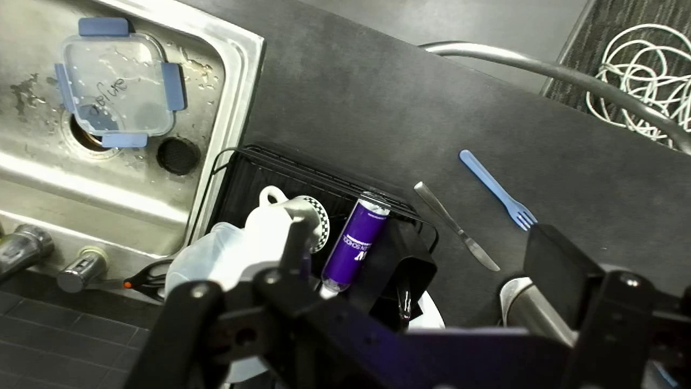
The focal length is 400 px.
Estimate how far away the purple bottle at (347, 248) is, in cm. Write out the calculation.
Real span ≈ 4.5 cm
Endpoints: (336, 243), (364, 257)
Apparent span = sqrt((364 - 336)^2 + (257 - 243)^2) = 31 px
Distance = focal length * real span / apparent span = 400 * 4.5 / 31 = 58.1 cm
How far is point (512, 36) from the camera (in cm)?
132.2
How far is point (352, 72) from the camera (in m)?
0.56
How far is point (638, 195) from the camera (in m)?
0.64
